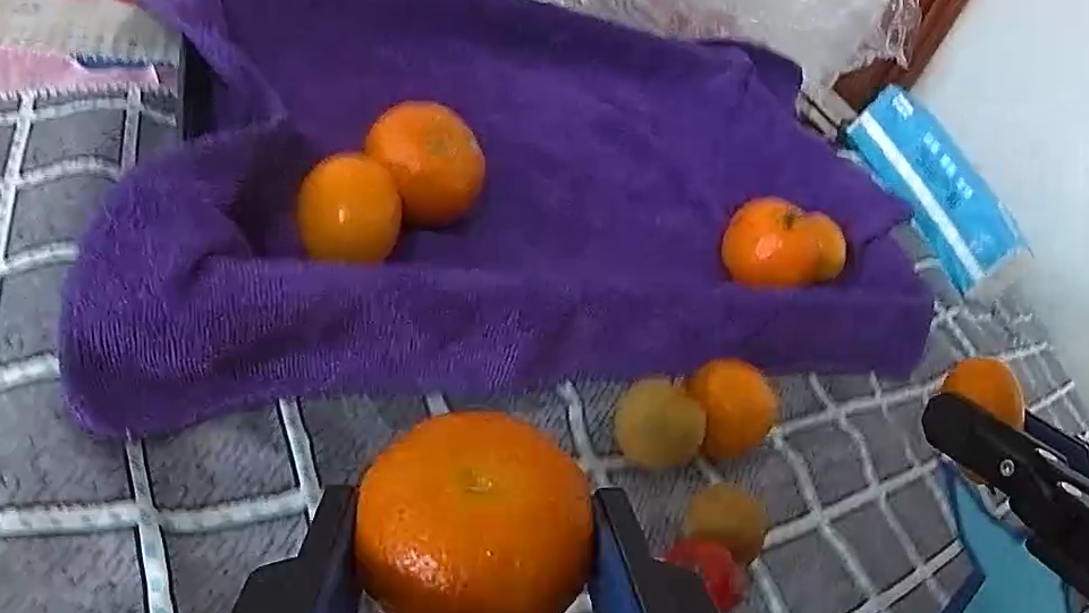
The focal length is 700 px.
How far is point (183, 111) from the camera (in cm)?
18.4
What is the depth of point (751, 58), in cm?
40.6
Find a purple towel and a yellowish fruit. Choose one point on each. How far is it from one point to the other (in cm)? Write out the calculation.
Purple towel: pixel (621, 142), depth ≈ 32.2 cm
Yellowish fruit: pixel (658, 423), depth ≈ 19.6 cm
Offset in the image plane ≈ 11.9 cm
Depth offset = 32.2 - 19.6 = 12.6 cm
Distance = √(offset in the image plane² + depth offset²) = √(11.9² + 12.6²) = 17.3 cm
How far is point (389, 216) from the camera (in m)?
0.20
